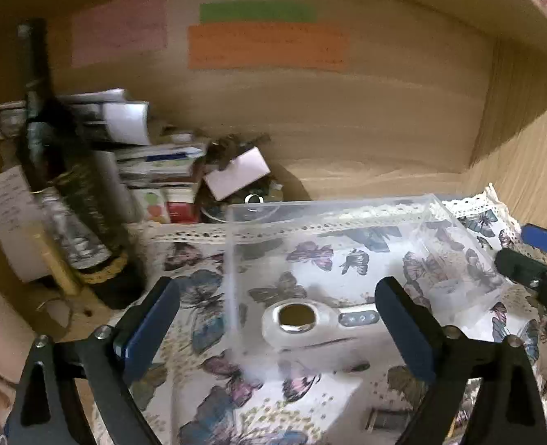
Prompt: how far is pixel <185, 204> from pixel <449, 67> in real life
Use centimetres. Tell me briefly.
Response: approx 44.7 centimeters

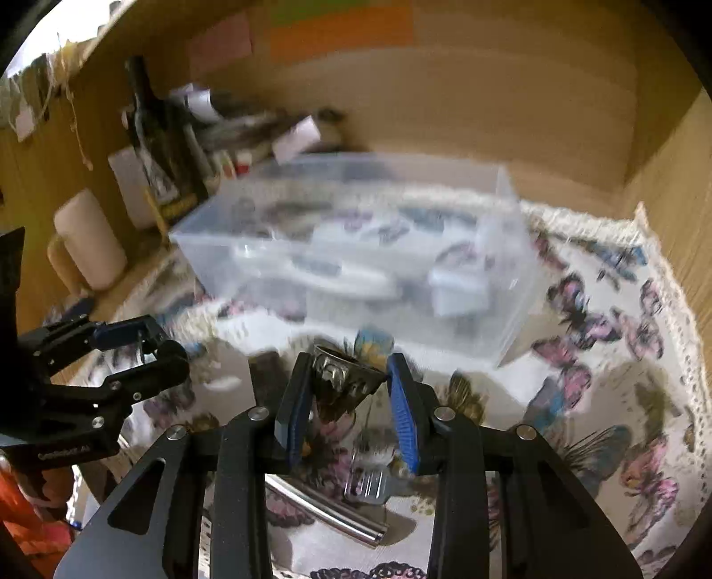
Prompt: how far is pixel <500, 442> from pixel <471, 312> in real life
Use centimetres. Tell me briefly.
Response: approx 8.1 centimeters

